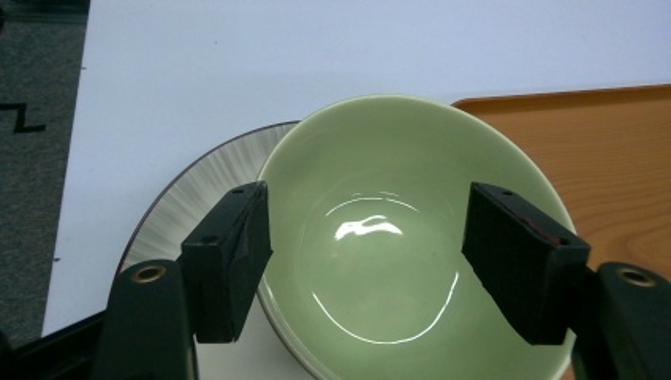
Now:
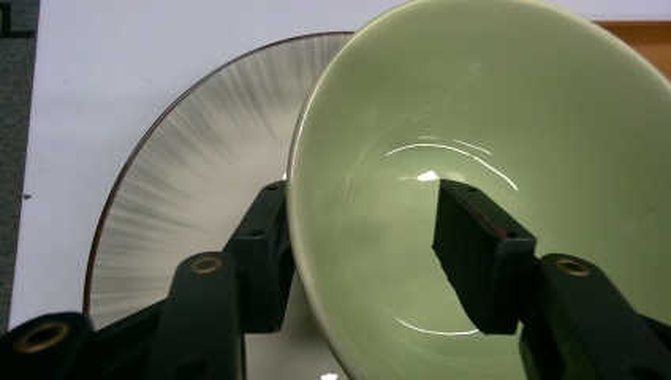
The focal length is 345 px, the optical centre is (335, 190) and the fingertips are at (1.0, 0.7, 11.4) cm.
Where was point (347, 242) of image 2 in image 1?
[305, 278]
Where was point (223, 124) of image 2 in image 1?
[210, 193]
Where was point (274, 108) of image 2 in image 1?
[249, 179]
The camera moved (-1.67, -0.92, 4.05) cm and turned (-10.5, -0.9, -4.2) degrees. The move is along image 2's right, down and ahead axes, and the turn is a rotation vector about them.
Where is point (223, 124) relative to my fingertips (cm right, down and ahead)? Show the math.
Match in image 1: (210, 193)
Lens distortion: small
Corrected for the turn = (210, 193) rotated by (10.5, 0.9, 4.2) degrees = (216, 120)
Parallax in x = 216 − 223 = -7 px, too small to triangulate
Estimated depth ≈ 12.8 cm
Right of the camera = (x − centre x) × depth ÷ focal length = (223 − 335) × 12.8 ÷ 345 = -4.2 cm
Down from the camera = (y − centre y) × depth ÷ focal length = (124 − 190) × 12.8 ÷ 345 = -2.4 cm
From the fingertips = (right, down, depth) − fingertips = (-4.2, -2.4, 12.8) − (1.0, 0.7, 11.4) = (-5.2, -3.1, 1.4) cm
If I closed now, would that point be between the fingertips? no
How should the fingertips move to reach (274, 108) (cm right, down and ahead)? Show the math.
Match in image 1: (249, 179)
Lens distortion: small
Corrected for the turn = (249, 179) rotated by (10.5, 0.9, 4.2) degrees = (256, 109)
Parallax in x = 256 − 274 = -18 px
Pixels from centre = 256 − 335 = -79 px
Depth = (focal length × move right − pixels from centre × move ahead) ÷ parallax = (345 × (-1.67) − (-79) × 4.05) ÷ (-18) = (-576.15 − (-319.95)) ÷ (-18) = -256.2 ÷ (-18) = 14.2 cm
Right of the camera = (x − centre x) × depth ÷ focal length = (274 − 335) × 14.2 ÷ 345 = -2.5 cm
Down from the camera = (y − centre y) × depth ÷ focal length = (108 − 190) × 14.2 ÷ 345 = -3.4 cm
From the fingertips = (right, down, depth) − fingertips = (-2.5, -3.4, 14.2) − (1.0, 0.7, 11.4) = (-3.5, -4.1, 2.8) cm
If I closed now, would that point be between the fingertips? no
